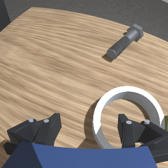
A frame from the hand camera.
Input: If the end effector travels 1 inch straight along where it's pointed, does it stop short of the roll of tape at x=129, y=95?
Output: Yes
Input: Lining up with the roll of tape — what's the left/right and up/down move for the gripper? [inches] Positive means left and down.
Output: (-2.0, -0.2)
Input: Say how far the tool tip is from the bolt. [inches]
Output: 6.2
